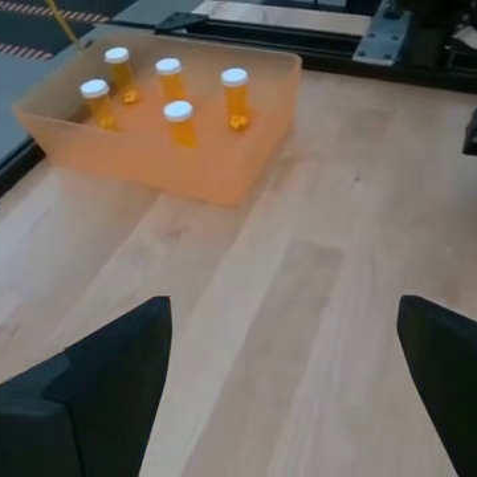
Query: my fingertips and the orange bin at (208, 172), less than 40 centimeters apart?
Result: Yes.
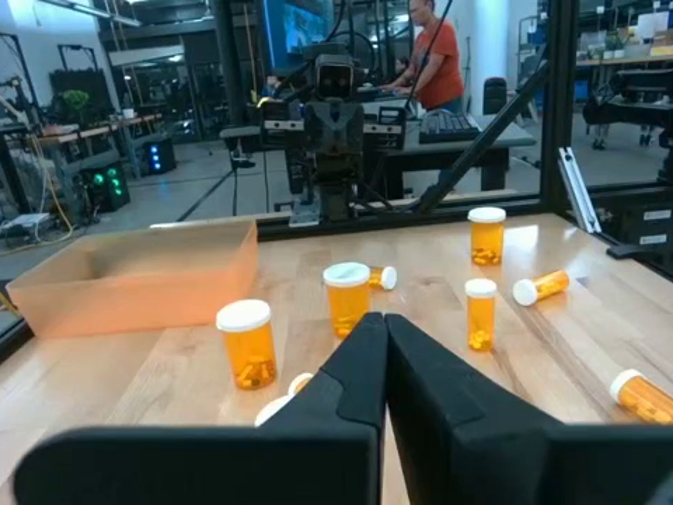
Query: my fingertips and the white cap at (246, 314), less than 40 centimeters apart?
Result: Yes.
